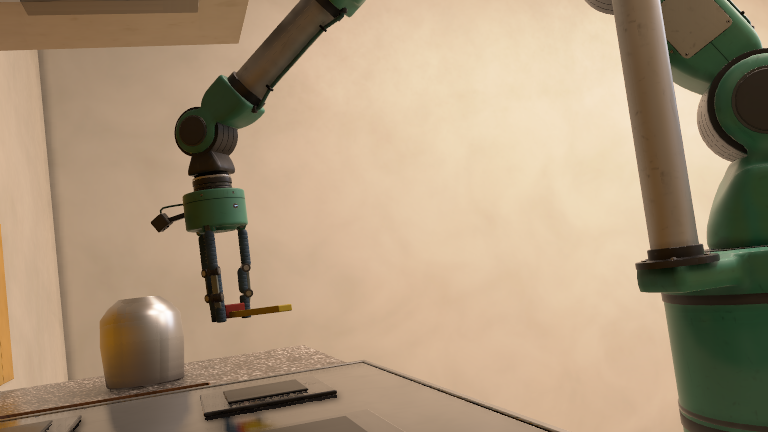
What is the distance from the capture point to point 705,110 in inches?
36.32

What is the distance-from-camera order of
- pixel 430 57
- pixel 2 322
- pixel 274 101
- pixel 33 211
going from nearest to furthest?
pixel 2 322, pixel 33 211, pixel 274 101, pixel 430 57

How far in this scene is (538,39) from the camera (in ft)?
11.57

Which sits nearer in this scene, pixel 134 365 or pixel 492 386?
pixel 134 365

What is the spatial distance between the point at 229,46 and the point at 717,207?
8.351 feet

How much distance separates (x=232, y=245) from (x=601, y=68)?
6.699 ft

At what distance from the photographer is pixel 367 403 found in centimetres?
70.8

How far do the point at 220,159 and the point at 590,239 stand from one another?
2668mm

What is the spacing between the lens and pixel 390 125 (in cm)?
326.5

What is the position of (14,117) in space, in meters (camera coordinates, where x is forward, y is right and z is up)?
(2.286, -1.187, 0.316)

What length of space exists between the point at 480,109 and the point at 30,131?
1937 millimetres

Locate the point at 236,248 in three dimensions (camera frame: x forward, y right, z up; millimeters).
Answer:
(3015, -625, -138)

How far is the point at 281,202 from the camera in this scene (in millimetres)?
3088

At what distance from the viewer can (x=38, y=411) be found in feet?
3.50

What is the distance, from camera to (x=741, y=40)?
90.1cm

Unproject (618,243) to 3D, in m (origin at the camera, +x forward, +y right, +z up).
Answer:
(3.531, 1.164, -0.136)

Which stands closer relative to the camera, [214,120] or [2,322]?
[214,120]

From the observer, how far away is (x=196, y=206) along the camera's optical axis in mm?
1128

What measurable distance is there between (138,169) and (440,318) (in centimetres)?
146.1

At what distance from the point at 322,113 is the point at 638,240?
5.575ft

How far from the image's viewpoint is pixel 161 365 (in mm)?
1330

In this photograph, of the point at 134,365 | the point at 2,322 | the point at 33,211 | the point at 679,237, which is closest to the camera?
the point at 679,237

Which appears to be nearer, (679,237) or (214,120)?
(679,237)
